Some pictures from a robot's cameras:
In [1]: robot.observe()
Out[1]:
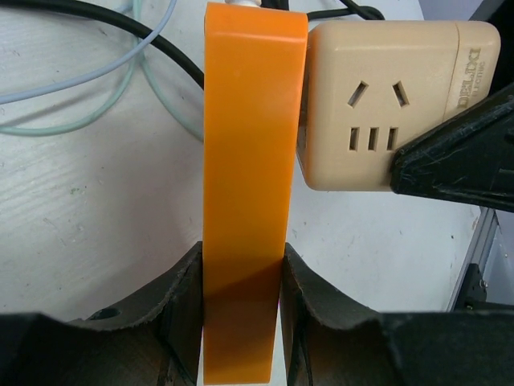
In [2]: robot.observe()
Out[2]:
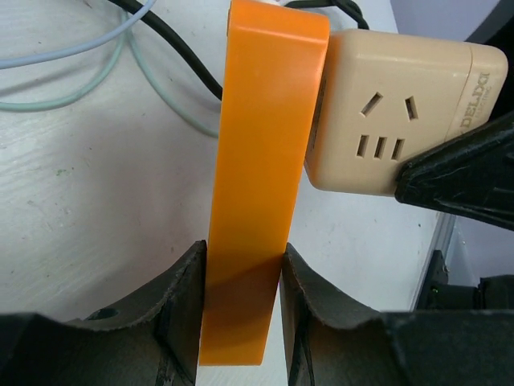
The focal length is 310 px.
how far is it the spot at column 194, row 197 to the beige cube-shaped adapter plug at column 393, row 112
Around 0.13m
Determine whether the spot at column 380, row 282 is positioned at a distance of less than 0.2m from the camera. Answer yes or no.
No
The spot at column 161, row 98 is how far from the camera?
Around 0.19m
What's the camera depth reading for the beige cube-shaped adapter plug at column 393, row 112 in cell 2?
Around 0.10m
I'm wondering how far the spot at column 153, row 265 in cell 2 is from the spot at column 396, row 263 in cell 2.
Around 0.36m
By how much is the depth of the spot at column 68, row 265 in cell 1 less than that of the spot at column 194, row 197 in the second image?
0.05m
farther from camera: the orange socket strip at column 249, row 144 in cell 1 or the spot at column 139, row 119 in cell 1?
The spot at column 139, row 119 in cell 1
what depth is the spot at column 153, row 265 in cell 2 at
Around 0.17m
